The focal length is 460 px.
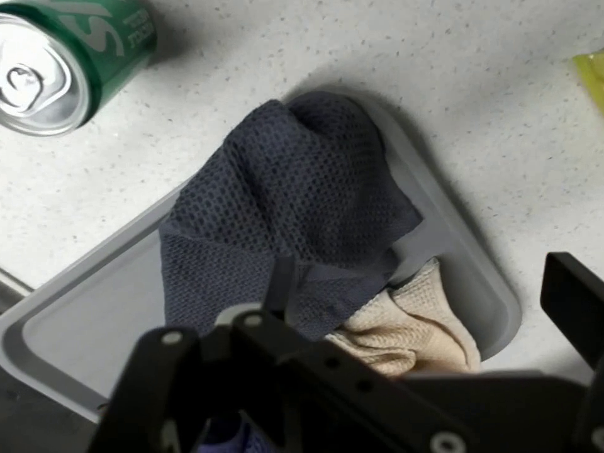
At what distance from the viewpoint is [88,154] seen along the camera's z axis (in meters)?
0.340

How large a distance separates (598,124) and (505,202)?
8.3 centimetres

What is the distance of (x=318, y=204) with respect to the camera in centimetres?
28.5

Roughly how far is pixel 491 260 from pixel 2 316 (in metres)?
0.415

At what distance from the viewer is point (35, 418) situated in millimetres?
728

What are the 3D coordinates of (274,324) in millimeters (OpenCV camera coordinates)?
(-6, 24, 112)

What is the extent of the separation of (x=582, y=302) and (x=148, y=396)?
0.385ft

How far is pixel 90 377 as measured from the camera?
0.467 m

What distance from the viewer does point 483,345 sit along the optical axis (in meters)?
0.424

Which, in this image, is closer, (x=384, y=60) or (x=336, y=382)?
(x=336, y=382)

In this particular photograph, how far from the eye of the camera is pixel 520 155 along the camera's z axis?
32.9 centimetres

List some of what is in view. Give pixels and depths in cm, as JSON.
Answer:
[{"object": "tray", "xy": [94, 302], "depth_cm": 41.2}]

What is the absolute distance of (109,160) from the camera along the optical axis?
1.119 ft

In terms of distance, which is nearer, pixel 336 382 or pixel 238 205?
pixel 336 382

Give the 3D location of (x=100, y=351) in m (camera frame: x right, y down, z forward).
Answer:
(-0.187, 0.117, 0.446)

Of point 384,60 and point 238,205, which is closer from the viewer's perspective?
point 238,205

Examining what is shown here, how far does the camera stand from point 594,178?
0.337 meters

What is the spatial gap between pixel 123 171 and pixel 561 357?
441mm
